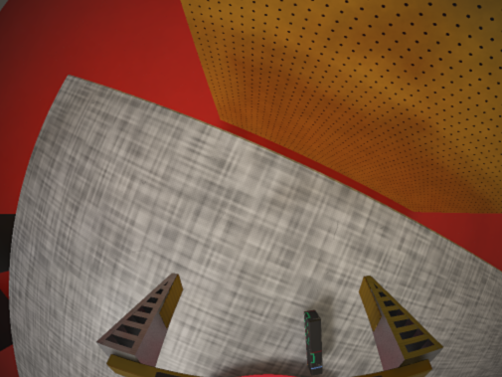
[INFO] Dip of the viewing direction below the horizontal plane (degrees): 86
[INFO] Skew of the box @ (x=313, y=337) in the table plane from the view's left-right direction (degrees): 84
